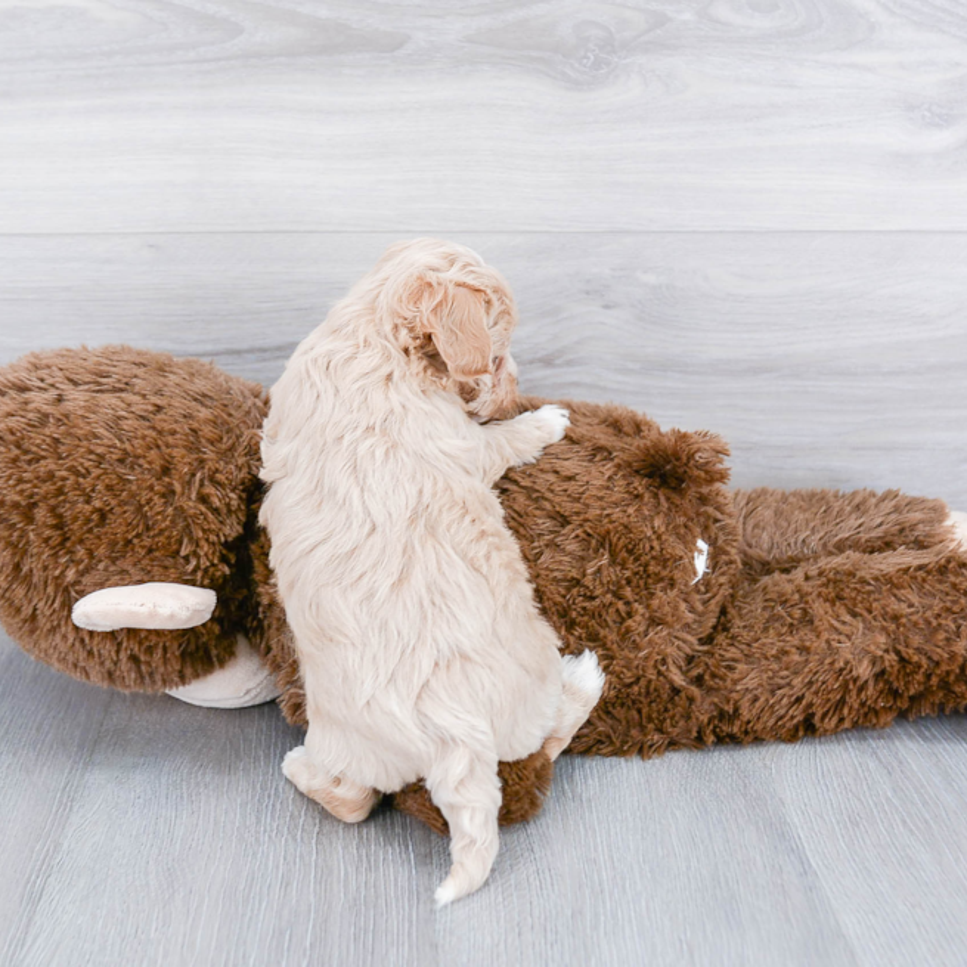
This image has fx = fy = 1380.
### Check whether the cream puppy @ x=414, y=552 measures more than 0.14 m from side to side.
No

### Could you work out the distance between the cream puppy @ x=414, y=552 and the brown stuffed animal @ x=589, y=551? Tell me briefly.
The Euclidean distance from the cream puppy @ x=414, y=552 to the brown stuffed animal @ x=589, y=551 measures 0.090 m.

